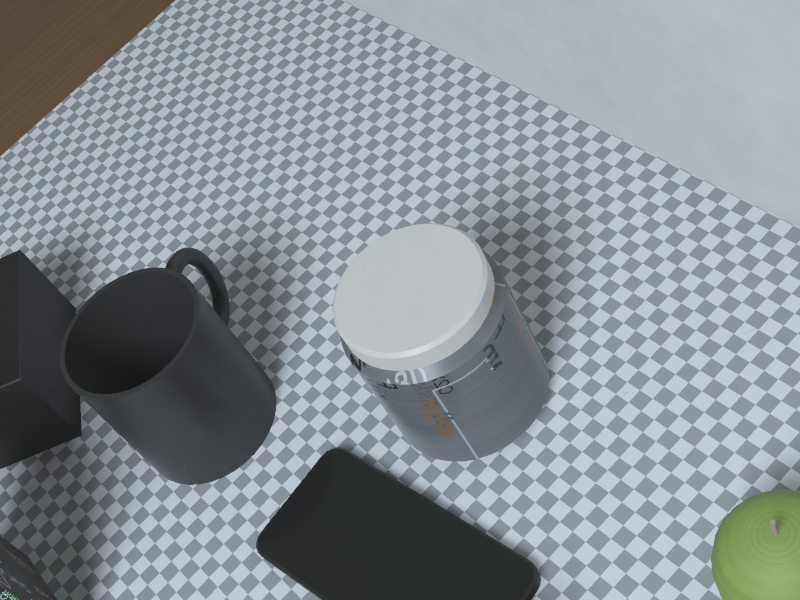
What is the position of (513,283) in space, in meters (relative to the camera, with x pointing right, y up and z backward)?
(0.065, 0.010, -0.770)

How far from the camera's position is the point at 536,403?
70.0 centimetres

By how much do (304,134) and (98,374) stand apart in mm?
243

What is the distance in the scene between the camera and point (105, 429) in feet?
2.69

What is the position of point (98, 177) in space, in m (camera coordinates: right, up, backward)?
(-0.219, 0.089, -0.969)

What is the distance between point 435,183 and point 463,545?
10.19 inches

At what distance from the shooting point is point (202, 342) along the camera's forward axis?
71.1 centimetres

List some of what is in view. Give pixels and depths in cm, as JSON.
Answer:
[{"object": "mug", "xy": [193, 393], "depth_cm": 71.4}]

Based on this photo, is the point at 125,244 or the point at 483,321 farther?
the point at 125,244

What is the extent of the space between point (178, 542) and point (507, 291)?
0.24 m

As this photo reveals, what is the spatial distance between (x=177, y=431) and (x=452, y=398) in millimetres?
163

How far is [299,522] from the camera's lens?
2.354 feet

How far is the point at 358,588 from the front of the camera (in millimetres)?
680

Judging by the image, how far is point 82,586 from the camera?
29.79 inches

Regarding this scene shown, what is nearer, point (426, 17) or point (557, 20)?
point (557, 20)

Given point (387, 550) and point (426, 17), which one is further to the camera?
point (426, 17)

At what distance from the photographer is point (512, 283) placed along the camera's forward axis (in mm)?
770

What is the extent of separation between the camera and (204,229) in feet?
2.93
